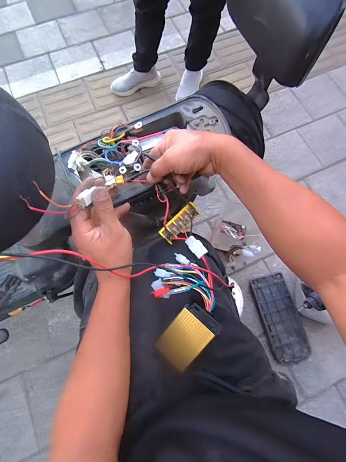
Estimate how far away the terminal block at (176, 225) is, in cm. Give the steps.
Opposite edges: (164, 239), (197, 208)
Physical size ≈ 8.1 cm
Size in the image = √((197 - 164)² + (239 - 208)²) = 45 px
Focal length ≈ 230 px
Distance = focal length · physical size / size in the image = 230 · 8.1 / 45 = 41.4 cm
